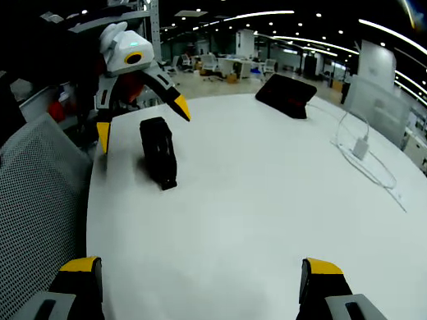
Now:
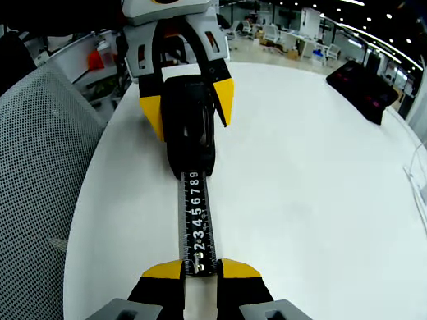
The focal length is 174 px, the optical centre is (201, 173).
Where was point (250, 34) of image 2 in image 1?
[189, 66]
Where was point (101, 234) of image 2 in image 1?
[115, 226]
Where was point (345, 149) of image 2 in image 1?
[271, 142]
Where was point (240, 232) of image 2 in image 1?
[205, 201]
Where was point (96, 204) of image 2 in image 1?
[106, 210]
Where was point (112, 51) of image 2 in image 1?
[72, 101]
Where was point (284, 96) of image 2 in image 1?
[220, 119]
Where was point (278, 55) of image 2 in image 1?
[218, 82]
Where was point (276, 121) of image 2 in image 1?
[215, 137]
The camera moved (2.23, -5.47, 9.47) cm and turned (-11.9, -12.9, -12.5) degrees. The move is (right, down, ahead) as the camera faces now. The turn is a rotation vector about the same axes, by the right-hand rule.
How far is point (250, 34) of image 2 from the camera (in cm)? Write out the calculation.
Same point in image 1: (189, 66)
Lens distortion: too large to triangulate
Depth by eye: about 336.0 cm
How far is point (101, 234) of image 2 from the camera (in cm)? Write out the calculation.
Same point in image 1: (115, 226)
Lens distortion: too large to triangulate
Depth by eye: about 13.9 cm
